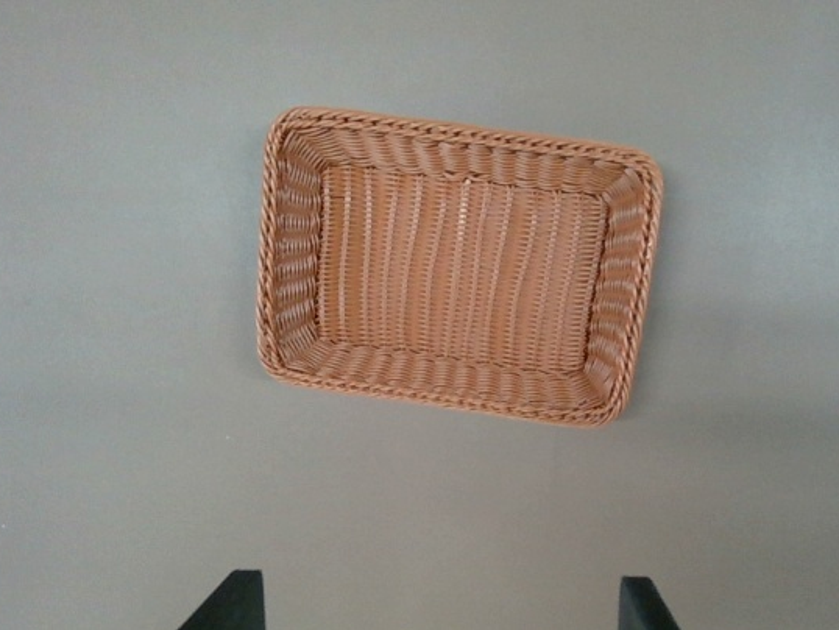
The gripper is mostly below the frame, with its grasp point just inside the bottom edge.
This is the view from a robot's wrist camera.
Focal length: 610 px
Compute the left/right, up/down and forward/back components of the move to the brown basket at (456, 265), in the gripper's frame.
left 1.4 cm, up 13.5 cm, forward 42.4 cm
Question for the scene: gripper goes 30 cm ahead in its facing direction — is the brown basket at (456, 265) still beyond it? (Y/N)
Y
